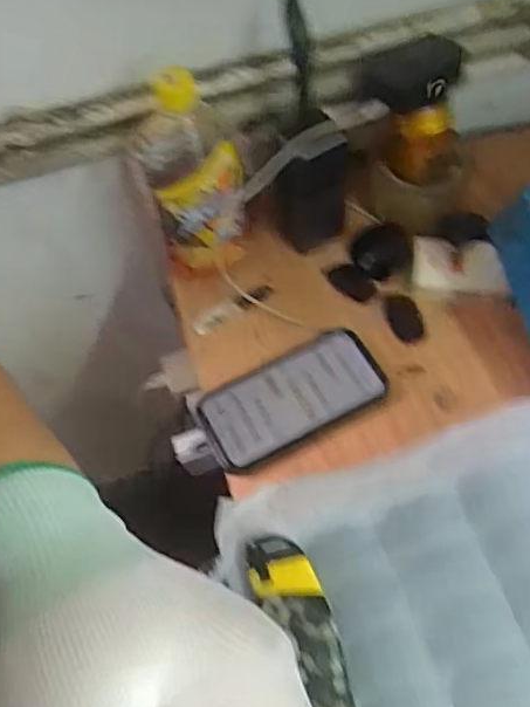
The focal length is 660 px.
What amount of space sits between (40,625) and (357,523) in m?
0.27

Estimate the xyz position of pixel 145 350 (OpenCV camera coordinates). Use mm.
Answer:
(-159, -3, 891)

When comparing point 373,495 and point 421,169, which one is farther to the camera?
point 421,169

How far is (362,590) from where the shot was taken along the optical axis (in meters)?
0.40

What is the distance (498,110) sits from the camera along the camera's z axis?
74.9 centimetres

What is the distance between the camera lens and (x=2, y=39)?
1.675 ft

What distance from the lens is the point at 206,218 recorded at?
59.2cm

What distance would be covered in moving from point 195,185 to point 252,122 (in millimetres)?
121

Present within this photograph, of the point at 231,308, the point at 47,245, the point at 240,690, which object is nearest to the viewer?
the point at 240,690

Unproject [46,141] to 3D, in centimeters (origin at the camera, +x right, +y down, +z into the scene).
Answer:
(-18.8, -18.1, 58.9)

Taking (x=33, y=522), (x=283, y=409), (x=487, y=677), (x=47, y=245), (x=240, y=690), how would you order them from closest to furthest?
(x=240, y=690) < (x=33, y=522) < (x=487, y=677) < (x=283, y=409) < (x=47, y=245)

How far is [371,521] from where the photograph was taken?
0.41 m

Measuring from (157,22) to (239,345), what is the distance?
272 mm

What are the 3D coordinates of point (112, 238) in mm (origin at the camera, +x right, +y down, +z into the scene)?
(-163, -123, 726)

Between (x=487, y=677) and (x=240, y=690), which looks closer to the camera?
(x=240, y=690)

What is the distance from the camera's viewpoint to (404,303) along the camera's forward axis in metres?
0.62

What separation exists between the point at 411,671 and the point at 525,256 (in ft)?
1.05

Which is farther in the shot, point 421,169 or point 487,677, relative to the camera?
point 421,169

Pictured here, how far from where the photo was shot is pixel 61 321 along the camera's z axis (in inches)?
32.91

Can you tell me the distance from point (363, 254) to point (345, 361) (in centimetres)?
14.5

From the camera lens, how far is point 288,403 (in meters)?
0.57

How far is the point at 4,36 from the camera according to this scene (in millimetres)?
508

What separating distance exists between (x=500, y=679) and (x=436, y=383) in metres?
0.28
